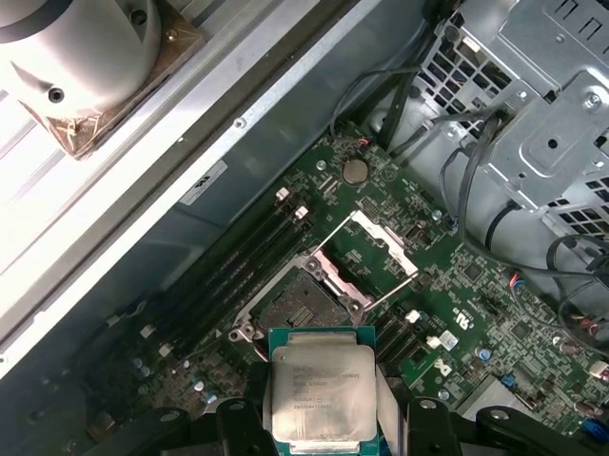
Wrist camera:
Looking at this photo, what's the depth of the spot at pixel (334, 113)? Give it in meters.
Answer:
Somewhere near 0.274 meters.
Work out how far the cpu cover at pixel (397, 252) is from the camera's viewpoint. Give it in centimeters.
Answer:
I'd estimate 30.0 centimeters.
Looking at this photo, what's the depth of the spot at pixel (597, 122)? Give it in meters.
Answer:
The camera is 0.222 meters from the spot at pixel (597, 122).
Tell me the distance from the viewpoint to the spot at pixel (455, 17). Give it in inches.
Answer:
The spot at pixel (455, 17) sits about 9.2 inches away.
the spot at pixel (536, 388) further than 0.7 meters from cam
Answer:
No
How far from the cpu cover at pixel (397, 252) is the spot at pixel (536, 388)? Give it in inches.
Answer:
Looks like 5.9 inches.
